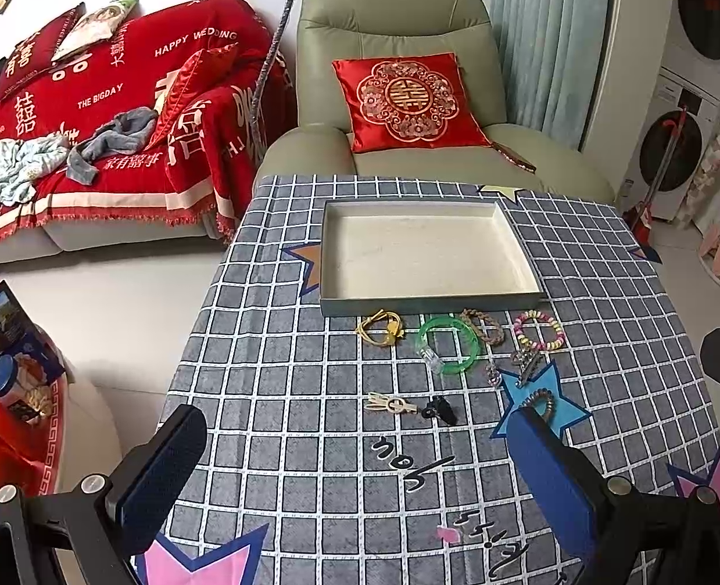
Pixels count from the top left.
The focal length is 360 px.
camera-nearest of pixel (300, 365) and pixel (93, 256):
Pixel (300, 365)
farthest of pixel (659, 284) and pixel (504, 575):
Pixel (659, 284)
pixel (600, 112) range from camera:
93.0 cm
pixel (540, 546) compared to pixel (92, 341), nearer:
Pixel (540, 546)
